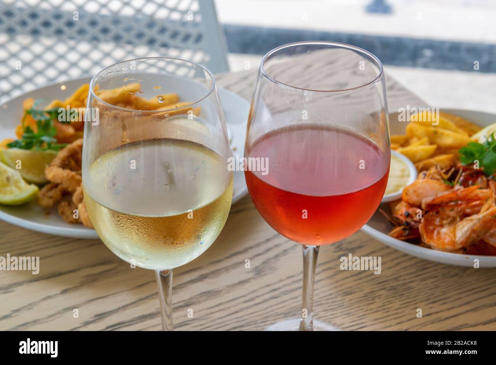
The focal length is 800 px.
Operator: Looking at this photo, what's the depth of the fried calamari ring located at <67, 166>?
(A) 0.69 m
(B) 0.07 m
(C) 0.16 m
(D) 0.33 m
Robot: (A)
Operator: The parsley garnish located at <42, 131>: how wide?
(A) 0.04 m
(B) 0.01 m
(C) 0.02 m
(D) 0.09 m
Robot: (A)
Operator: Verify: width of the wine glass with white wine located at <157, 164> > 0.2 m?
(A) Yes
(B) No
Robot: (B)
Operator: how wide would u say the wine glass with rosé wine located at <318, 148> is
(A) 0.06 m
(B) 0.09 m
Robot: (B)
